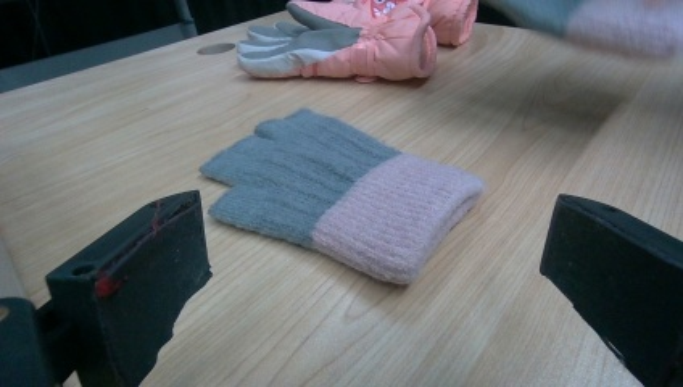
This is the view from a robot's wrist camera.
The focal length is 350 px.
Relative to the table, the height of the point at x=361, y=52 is 3.0 cm.
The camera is 12.8 cm above the table.
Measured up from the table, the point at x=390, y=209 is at 1.8 cm.
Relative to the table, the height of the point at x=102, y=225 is 0.0 cm.
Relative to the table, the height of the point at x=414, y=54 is 3.1 cm.
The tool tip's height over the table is 5.0 cm.
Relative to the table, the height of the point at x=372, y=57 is 2.7 cm.
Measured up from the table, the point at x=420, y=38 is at 4.0 cm.
